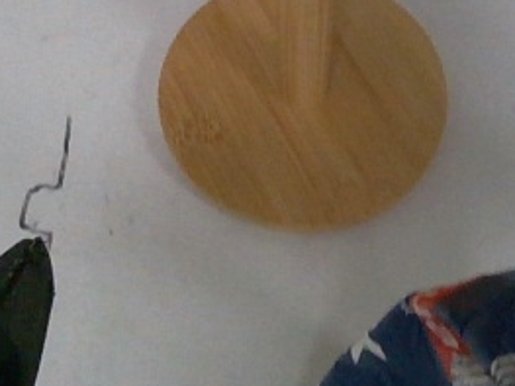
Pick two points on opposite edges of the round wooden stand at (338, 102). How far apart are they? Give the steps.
Real size ≈ 12.5 cm
Opposite edges: (159, 102), (445, 102)
Apparent size = 445 − 159 = 286 px
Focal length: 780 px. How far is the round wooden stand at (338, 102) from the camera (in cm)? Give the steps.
Distance = focal length × real size ÷ apparent size = 780 × 12.5 ÷ 286 = 34.1 cm
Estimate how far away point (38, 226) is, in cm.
33.0
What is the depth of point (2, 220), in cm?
33.1
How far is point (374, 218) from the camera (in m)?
0.330
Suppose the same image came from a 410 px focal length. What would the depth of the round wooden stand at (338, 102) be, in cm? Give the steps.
Distance = focal length × real size ÷ apparent size = 410 × 12.5 ÷ 286 = 17.9 cm
